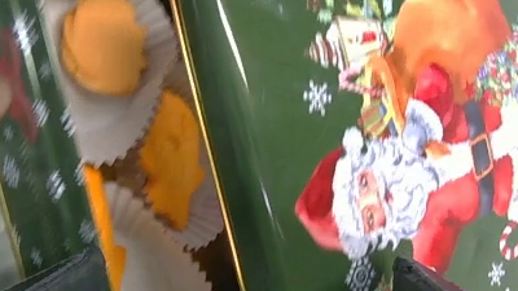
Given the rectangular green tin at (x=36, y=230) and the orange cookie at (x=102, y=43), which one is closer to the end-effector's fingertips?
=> The rectangular green tin
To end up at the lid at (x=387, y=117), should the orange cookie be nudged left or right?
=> Right
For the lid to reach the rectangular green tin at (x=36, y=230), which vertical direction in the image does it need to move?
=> Down
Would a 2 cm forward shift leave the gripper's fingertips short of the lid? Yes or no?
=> Yes
